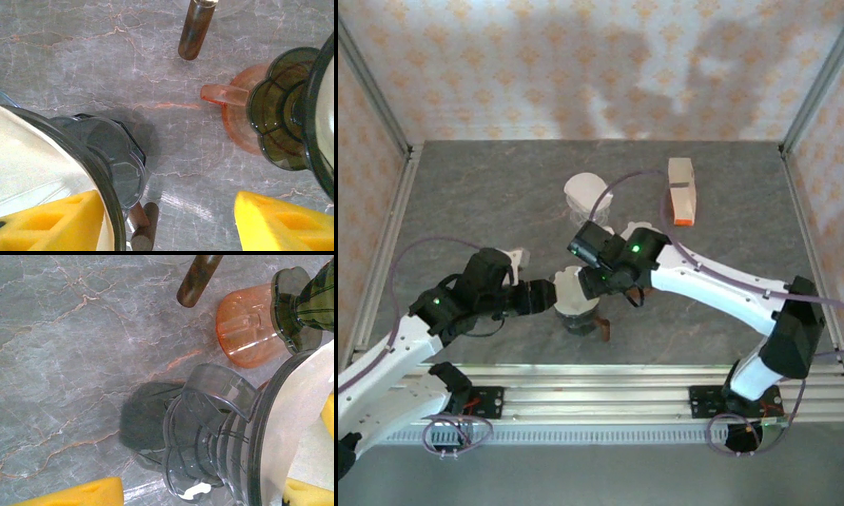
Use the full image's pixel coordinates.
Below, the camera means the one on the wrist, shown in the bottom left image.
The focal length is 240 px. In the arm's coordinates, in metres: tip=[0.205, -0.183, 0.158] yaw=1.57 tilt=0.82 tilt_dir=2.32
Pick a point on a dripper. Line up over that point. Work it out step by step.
Dripper: at (210, 447)
Where the gripper would land: (92, 448)
Offset right in the picture ~ 0.046 m
Offset up in the picture ~ 0.008 m
Picture right, in the arm's axes = (cos(yaw), sin(yaw)) = (cos(1.57), sin(1.57)) = (0.001, 1.000)
Picture up, in the arm's axes = (-sin(yaw), cos(yaw)) = (-1.000, 0.001)
Move = offset right * picture right + offset up * picture up = 0.046 * (0.001, 1.000) + 0.008 * (-1.000, 0.001) = (-0.008, 0.046) m
New position = tip + move = (0.205, -0.183) + (-0.008, 0.046) = (0.197, -0.137) m
Distance to move = sqrt((-0.008)**2 + 0.046**2) = 0.047 m
Lined up before the move (within 0.02 m)? 0.047 >= 0.02, so no
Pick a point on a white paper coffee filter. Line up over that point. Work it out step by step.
White paper coffee filter: at (300, 406)
Where the gripper would land: (92, 448)
Offset right in the picture ~ 0.021 m
Offset up in the picture ~ 0.031 m
Picture right, in the arm's axes = (cos(yaw), sin(yaw)) = (cos(1.57), sin(1.57)) = (0.001, 1.000)
Picture up, in the arm's axes = (-sin(yaw), cos(yaw)) = (-1.000, 0.001)
Move = offset right * picture right + offset up * picture up = 0.021 * (0.001, 1.000) + 0.031 * (-1.000, 0.001) = (-0.031, 0.021) m
New position = tip + move = (0.205, -0.183) + (-0.031, 0.021) = (0.174, -0.162) m
Distance to move = sqrt((-0.031)**2 + 0.021**2) = 0.037 m
Lined up before the move (within 0.02 m)? 0.037 >= 0.02, so no
